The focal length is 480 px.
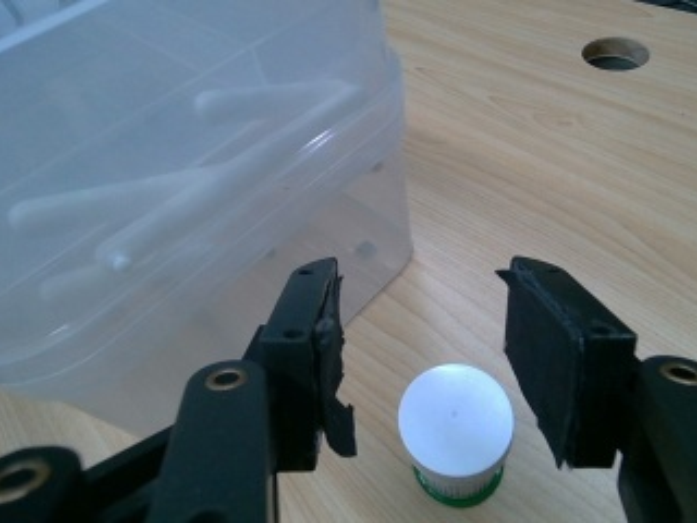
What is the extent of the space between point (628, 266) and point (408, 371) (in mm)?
131

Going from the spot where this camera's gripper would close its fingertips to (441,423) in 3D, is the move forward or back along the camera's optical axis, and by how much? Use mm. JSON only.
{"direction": "forward", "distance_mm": 49}

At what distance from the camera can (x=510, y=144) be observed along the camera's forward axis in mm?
318

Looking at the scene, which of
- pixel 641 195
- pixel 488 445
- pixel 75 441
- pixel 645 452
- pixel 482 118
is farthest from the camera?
pixel 482 118

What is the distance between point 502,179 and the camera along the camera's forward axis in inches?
11.78

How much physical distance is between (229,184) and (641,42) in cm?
37.4

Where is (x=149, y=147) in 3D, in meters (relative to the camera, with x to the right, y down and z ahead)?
(-0.058, -0.033, 0.142)

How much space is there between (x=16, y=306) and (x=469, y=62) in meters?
0.36

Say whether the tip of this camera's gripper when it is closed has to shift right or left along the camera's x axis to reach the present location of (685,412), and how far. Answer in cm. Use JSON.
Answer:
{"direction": "right", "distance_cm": 2.4}

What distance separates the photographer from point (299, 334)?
7.6 centimetres

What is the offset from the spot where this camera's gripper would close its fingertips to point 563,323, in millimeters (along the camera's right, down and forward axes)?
(16, 3, -39)

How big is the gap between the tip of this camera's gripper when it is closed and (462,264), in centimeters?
16.1

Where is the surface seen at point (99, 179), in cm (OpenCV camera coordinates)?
(-6.9, -2.3, 13.7)

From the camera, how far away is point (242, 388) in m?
0.07

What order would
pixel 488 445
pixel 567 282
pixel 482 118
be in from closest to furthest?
pixel 567 282 → pixel 488 445 → pixel 482 118

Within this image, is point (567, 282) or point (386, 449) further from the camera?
point (386, 449)

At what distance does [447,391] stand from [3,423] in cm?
24.0

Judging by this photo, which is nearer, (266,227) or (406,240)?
(266,227)

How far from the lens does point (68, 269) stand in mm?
139

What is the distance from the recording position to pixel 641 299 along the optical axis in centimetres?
23.0

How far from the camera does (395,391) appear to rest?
22.7 cm

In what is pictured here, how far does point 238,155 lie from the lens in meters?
0.16

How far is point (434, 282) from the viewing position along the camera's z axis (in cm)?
26.1

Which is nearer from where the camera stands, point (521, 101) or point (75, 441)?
point (75, 441)

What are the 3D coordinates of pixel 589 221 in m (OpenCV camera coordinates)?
(0.141, -0.024, 0.266)

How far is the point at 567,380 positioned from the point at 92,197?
0.13m

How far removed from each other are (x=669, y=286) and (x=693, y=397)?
0.691 feet
